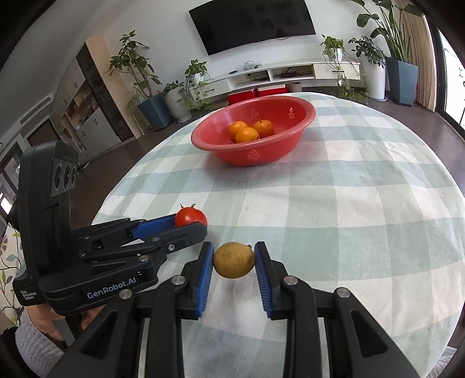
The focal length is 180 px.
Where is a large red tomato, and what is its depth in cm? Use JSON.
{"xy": [188, 215], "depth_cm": 16.0}
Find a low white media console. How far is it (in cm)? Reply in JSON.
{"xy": [315, 72], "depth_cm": 132.0}
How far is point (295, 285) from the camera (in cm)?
7.4
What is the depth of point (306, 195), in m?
0.18
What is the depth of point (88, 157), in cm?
351.9
